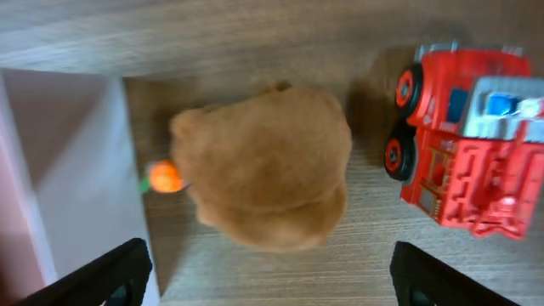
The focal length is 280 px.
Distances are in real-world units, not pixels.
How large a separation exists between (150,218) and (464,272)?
25.9 cm

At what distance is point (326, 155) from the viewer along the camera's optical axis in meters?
0.13

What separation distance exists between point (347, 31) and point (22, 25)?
0.750 ft

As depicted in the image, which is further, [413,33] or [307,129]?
[413,33]

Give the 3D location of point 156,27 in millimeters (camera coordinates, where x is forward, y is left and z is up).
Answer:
(191, 79, 87)

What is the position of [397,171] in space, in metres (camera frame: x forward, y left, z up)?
(0.179, -0.083, -0.013)

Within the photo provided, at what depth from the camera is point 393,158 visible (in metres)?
0.18

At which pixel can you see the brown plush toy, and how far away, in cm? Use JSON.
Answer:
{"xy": [264, 178], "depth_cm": 12.7}

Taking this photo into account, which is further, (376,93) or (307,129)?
(376,93)

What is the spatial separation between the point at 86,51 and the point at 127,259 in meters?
0.18

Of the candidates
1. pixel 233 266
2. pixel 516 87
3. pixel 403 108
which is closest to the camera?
pixel 516 87

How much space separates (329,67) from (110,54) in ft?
0.51

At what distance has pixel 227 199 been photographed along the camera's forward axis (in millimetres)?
132

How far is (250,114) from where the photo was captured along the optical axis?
133 mm

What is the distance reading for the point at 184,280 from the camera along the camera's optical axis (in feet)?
0.77

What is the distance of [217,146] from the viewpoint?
134 millimetres

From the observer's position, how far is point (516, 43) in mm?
182

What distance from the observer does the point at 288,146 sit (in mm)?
127

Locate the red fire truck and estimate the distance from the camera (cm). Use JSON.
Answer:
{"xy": [467, 145], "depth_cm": 13.1}
